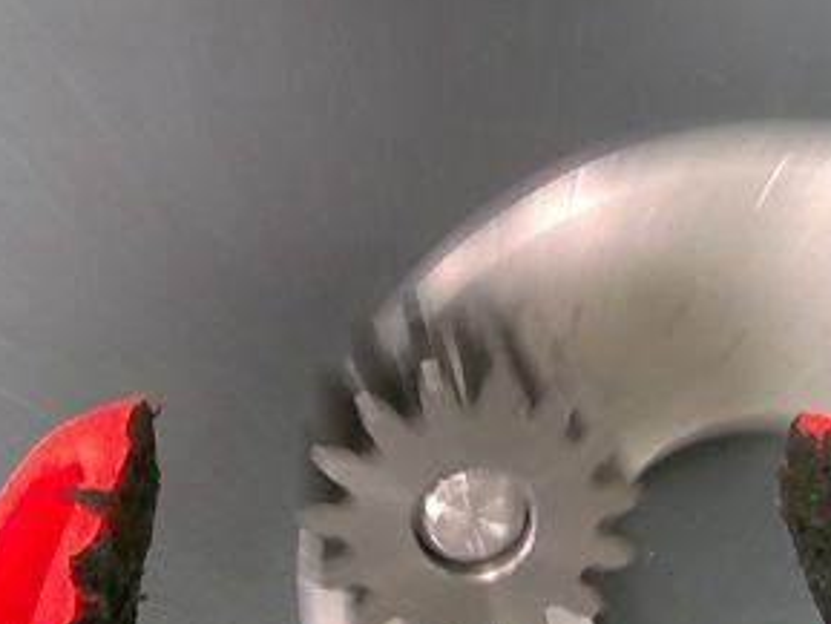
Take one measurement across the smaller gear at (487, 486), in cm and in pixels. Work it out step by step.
Real size ~ 4.4 cm
Endpoints: (350, 623), (570, 404)
Apparent size = sqrt((570 - 350)**2 + (623 - 404)**2) = 310 px
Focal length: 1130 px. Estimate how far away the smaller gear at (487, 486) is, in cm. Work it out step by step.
Depth = focal length * real size / apparent size = 1130 * 4.4 / 310 = 16.0 cm
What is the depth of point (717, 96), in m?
0.171
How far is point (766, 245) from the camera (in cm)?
16.9
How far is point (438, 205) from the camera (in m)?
0.172
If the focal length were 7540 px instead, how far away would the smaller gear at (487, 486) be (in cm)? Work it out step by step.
Depth = focal length * real size / apparent size = 7540 * 4.4 / 310 = 107.0 cm
